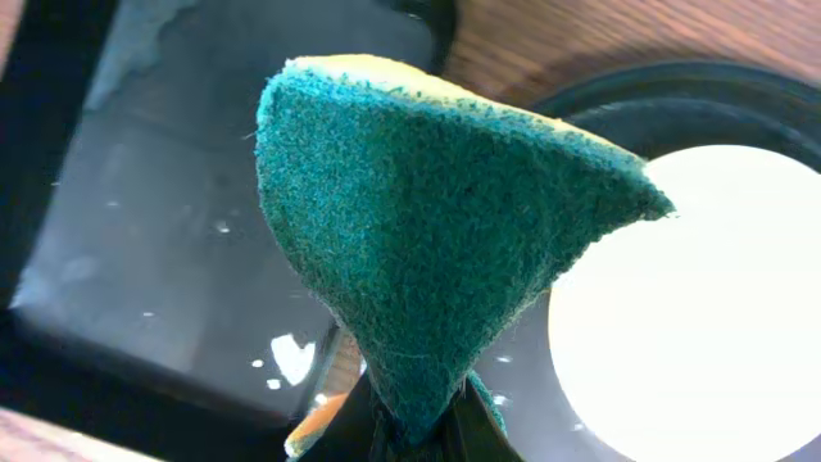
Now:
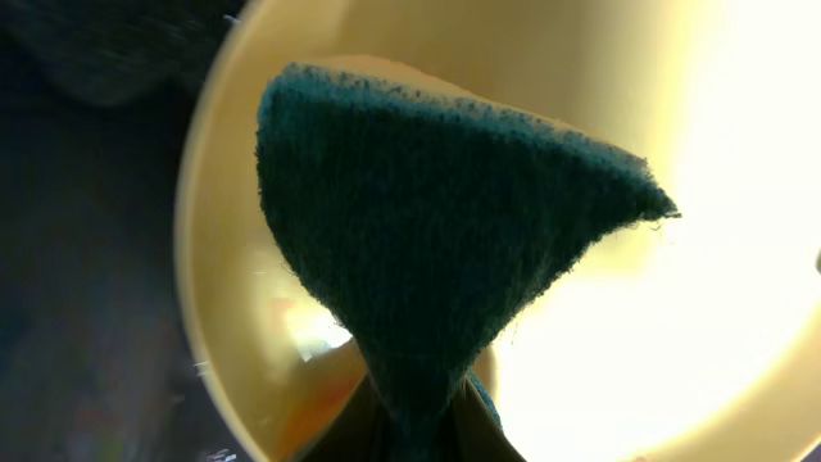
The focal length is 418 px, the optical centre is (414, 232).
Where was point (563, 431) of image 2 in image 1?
[674, 401]
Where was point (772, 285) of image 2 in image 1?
[787, 351]
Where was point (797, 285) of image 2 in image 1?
[799, 354]
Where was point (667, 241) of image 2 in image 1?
[738, 313]
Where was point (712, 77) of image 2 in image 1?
[766, 246]
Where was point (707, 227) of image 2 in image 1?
[757, 312]
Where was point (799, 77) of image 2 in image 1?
[804, 256]
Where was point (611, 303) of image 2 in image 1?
[708, 337]
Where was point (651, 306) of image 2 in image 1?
[726, 344]
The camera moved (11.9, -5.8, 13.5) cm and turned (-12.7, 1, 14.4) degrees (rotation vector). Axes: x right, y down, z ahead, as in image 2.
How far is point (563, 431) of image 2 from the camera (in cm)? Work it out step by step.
Same point in image 1: (674, 401)
Lens distortion: small
Without the rotation = (674, 401) rotated by (12.7, -1, -14.4) degrees = (673, 237)
Parallax in y = 237 − 431 = -194 px
Pixels from centre = 237 − 232 = 5 px
Depth = (focal length × move down − pixels from centre × move ahead) / parallax = (418 × (-5.8) − 5 × 13.5) / (-194) = (-2424.4 − 67.5) / (-194) = -2491.9 / (-194) = 12.8 cm
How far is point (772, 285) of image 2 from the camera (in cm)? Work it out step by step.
Same point in image 1: (787, 351)
Lens distortion: small
Without the rotation = (787, 351) rotated by (12.7, -1, -14.4) degrees = (775, 164)
Parallax in y = 164 − 285 = -121 px
Pixels from centre = 164 − 232 = -68 px
Depth = (focal length × move down − pixels from centre × move ahead) / parallax = (418 × (-5.8) − (-68) × 13.5) / (-121) = (-2424.4 − (-918)) / (-121) = -1506.4 / (-121) = 12.4 cm
